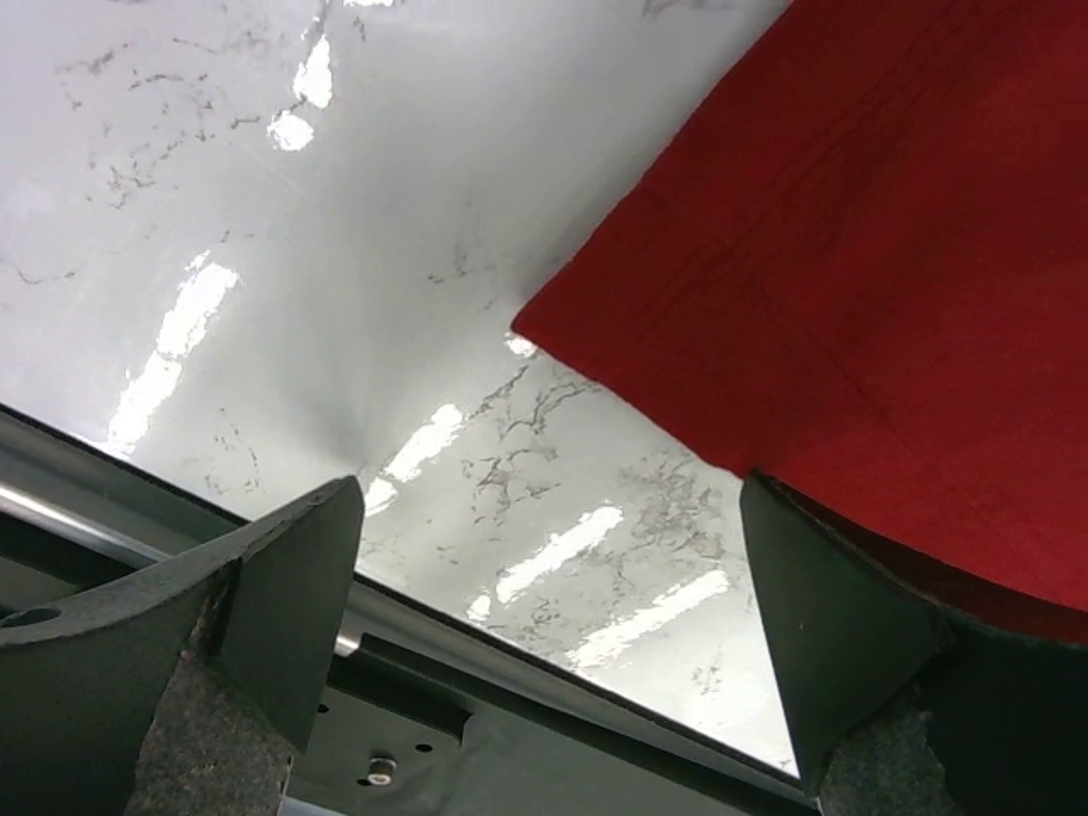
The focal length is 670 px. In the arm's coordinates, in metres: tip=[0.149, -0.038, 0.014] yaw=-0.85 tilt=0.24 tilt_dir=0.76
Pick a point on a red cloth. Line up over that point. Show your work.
Red cloth: pixel (837, 289)
Going straight down, the gripper lands at: (546, 467)
Gap right in the picture ≈ 0.055 m
Gap up in the picture ≈ 0.047 m
Picture right, in the arm's axes = (cos(yaw), sin(yaw)) = (cos(-0.85), sin(-0.85)) = (0.660, -0.751)
Picture up, in the arm's axes = (-sin(yaw), cos(yaw)) = (0.751, 0.660)
Move = gap right · picture right + gap up · picture up = 0.055 · (0.660, -0.751) + 0.047 · (0.751, 0.660) = (0.072, -0.010) m
Goal = tip + move = (0.149, -0.038) + (0.072, -0.010) = (0.221, -0.048) m
Distance to move = √(0.072² + (-0.010)²) = 0.073 m
Lined up to begin with (within 0.02 m)? 0.073 ≥ 0.02, so no
